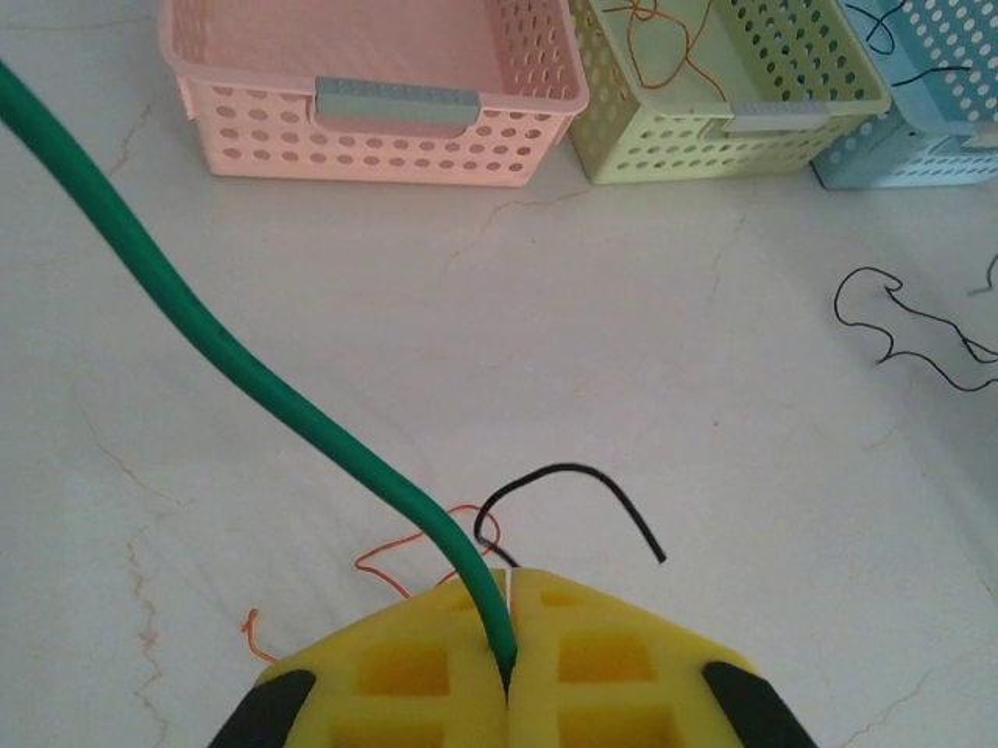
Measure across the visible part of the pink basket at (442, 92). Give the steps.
Physical span ≈ 20.2 cm
Edges: (181, 93), (587, 93)
Apparent span = 587 - 181 = 406 px
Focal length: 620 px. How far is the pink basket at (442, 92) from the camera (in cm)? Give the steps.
Distance = focal length * physical span / apparent span = 620 * 20.2 / 406 = 30.8 cm
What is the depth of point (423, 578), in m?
0.294
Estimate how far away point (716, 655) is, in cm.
6.6
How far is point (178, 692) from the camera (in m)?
0.250
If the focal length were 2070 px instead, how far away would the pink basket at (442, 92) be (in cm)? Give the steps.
Distance = focal length * physical span / apparent span = 2070 * 20.2 / 406 = 103.0 cm
